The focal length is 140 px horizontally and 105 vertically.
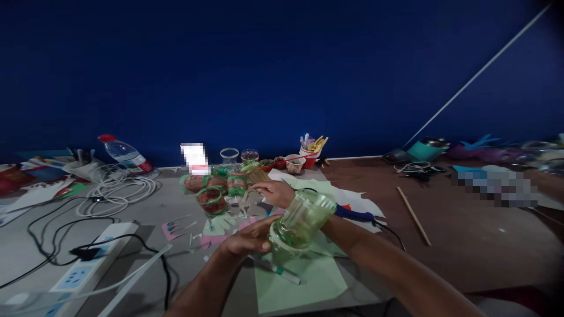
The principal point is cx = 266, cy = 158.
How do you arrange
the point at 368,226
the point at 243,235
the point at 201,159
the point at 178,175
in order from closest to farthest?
1. the point at 243,235
2. the point at 368,226
3. the point at 201,159
4. the point at 178,175

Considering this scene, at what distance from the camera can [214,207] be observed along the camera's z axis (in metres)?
0.361

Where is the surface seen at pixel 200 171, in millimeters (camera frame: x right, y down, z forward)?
(-240, 63, 509)

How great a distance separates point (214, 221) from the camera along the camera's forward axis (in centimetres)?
38.0

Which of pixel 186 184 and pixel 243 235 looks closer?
pixel 243 235

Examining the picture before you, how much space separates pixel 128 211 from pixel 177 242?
22.2cm

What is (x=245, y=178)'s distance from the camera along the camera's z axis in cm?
46.0

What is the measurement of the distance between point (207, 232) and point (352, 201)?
0.420 metres

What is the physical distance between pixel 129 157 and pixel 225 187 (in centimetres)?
34.2

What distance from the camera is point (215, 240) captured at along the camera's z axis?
0.337 meters

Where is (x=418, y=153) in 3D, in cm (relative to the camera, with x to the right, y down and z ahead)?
(62.2, -2.9, 57.2)

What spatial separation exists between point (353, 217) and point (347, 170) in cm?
24.8

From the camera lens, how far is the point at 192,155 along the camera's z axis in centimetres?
49.7

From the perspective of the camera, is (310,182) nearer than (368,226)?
No

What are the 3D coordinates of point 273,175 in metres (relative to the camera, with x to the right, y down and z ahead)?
(0.027, 0.083, 0.514)

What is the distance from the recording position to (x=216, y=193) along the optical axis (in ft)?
1.351

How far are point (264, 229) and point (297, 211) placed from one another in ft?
0.342

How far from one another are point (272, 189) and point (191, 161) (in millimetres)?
345

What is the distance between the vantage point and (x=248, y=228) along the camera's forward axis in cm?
26.1

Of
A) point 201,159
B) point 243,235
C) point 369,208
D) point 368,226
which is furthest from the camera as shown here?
point 201,159

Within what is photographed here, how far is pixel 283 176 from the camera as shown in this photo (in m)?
0.513

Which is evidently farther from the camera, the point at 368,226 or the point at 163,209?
the point at 163,209

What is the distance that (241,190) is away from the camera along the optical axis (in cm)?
42.6
